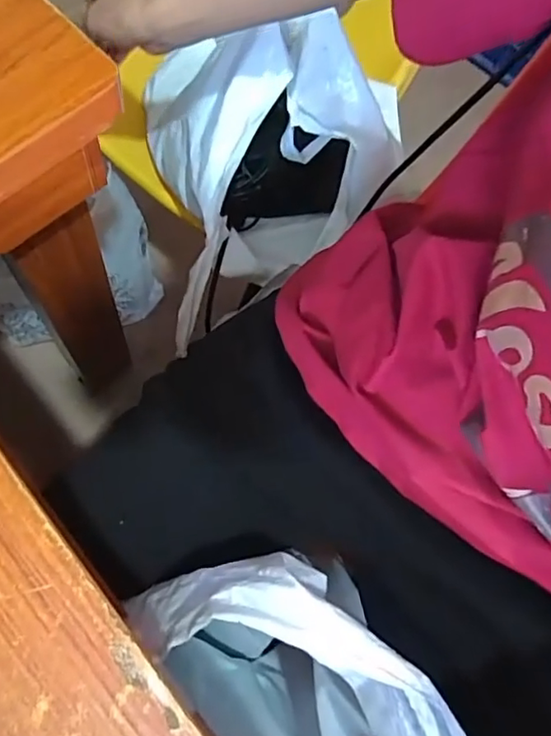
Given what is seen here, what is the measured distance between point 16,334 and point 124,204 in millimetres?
270

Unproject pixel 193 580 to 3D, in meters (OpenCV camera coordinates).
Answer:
(-0.060, 0.133, 0.352)

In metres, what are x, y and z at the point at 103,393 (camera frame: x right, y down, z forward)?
(-0.286, 0.039, 0.843)

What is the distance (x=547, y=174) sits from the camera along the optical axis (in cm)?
24.0

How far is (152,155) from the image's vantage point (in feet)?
2.170

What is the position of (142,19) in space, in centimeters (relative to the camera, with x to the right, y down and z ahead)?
(-11.2, -27.4, 42.1)

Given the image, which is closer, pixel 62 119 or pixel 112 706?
pixel 112 706

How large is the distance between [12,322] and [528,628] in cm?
70.0

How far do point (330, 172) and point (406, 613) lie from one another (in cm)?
44.7

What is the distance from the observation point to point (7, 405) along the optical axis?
859mm

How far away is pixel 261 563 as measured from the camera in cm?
33.8

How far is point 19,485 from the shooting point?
261 millimetres

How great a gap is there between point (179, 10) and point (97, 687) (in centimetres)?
45.2

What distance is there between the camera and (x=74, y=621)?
0.250 meters

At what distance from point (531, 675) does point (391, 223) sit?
297 millimetres

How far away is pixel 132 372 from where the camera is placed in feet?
2.805

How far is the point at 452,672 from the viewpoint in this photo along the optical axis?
0.389 meters

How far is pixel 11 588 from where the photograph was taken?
24.7 cm

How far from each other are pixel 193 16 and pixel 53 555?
0.398 meters

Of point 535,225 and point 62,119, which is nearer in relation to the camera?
point 535,225
